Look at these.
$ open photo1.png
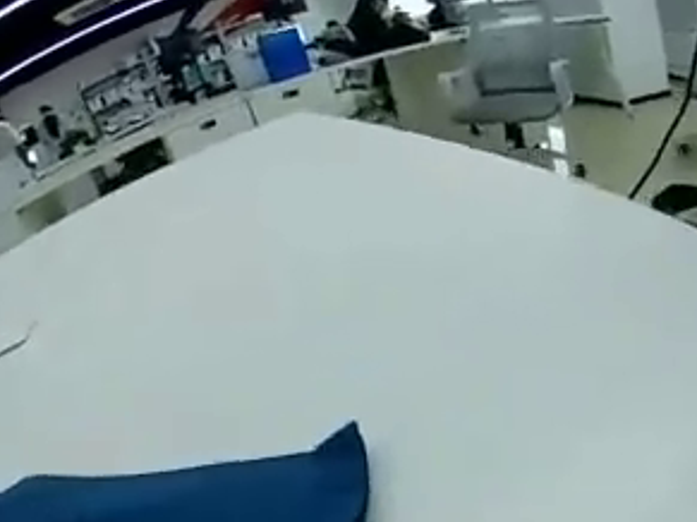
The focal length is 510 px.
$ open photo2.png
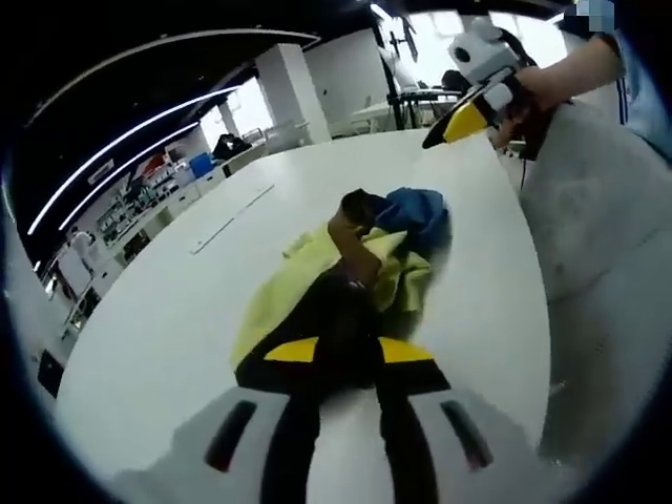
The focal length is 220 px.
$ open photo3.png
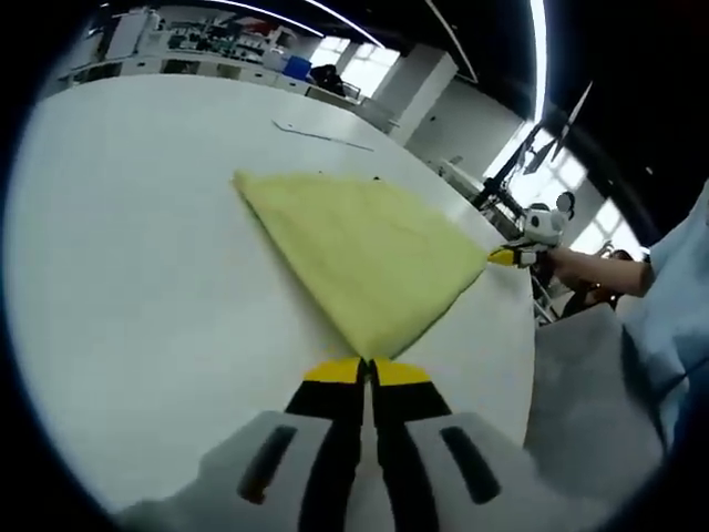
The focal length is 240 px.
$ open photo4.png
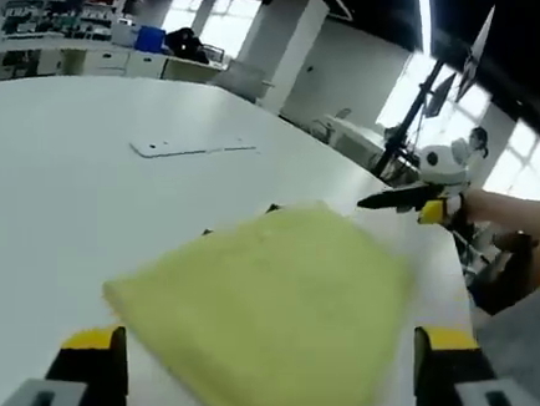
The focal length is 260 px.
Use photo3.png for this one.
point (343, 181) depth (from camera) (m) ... 0.303
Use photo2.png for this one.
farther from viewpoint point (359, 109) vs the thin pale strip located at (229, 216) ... point (359, 109)
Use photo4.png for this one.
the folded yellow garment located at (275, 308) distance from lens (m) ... 0.215
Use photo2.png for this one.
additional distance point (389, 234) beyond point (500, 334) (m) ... 0.081
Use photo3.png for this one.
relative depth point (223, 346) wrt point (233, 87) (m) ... -0.395
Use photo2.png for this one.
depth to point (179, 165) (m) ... 3.918
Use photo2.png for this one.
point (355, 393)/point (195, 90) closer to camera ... point (355, 393)
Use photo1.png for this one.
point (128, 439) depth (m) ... 0.205
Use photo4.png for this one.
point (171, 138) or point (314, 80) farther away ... point (314, 80)
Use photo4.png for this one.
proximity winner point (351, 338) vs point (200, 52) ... point (351, 338)
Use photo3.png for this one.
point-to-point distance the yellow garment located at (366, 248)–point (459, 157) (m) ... 3.504
